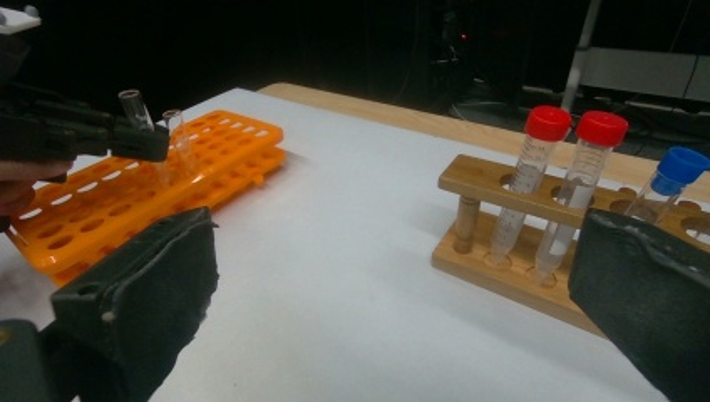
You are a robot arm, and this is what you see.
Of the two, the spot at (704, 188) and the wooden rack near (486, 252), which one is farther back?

the spot at (704, 188)

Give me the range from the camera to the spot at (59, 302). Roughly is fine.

6 centimetres.

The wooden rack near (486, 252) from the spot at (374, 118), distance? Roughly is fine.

Around 33 centimetres.

